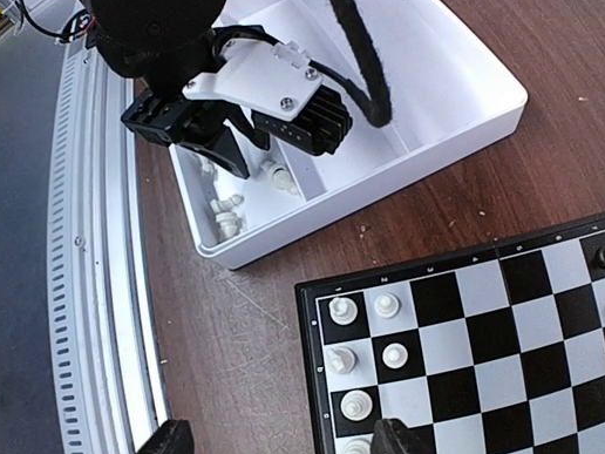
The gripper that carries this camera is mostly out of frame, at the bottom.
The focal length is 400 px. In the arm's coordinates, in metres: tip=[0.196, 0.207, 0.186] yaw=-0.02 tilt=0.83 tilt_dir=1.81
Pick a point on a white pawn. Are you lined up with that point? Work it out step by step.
White pawn: pixel (344, 311)
Going straight down, the gripper lands at: (350, 403)
Gap right in the image ≈ 0.000 m
Gap up in the image ≈ 0.058 m
Image right, in the arm's axes = (cos(yaw), sin(yaw)) = (cos(-0.02), sin(-0.02)) = (1.000, -0.020)
Image up, in the arm's axes = (-sin(yaw), cos(yaw)) = (0.020, 1.000)
Move = gap right * image right + gap up * image up = 0.000 * (1.000, -0.020) + 0.058 * (0.020, 1.000) = (0.001, 0.058) m
Target = tip + move = (0.196, 0.207) + (0.001, 0.058) = (0.197, 0.265) m
Distance to move = sqrt(0.001^2 + 0.058^2) = 0.058 m
Lined up (within 0.02 m)? 0.058 >= 0.02, so no
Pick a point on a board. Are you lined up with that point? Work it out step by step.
Board: pixel (510, 384)
Going straight down, the gripper lands at: (350, 403)
Gap right in the image ≈ 0.104 m
Gap up in the image ≈ 0.000 m
Image right, in the arm's axes = (cos(yaw), sin(yaw)) = (cos(-0.02), sin(-0.02)) = (1.000, -0.020)
Image up, in the arm's axes = (-sin(yaw), cos(yaw)) = (0.020, 1.000)
Move = gap right * image right + gap up * image up = 0.104 * (1.000, -0.020) + 0.000 * (0.020, 1.000) = (0.104, -0.002) m
Target = tip + move = (0.196, 0.207) + (0.104, -0.002) = (0.300, 0.205) m
Distance to move = sqrt(0.104^2 + (-0.002)^2) = 0.104 m
Lined up (within 0.02 m)? 0.104 >= 0.02, so no
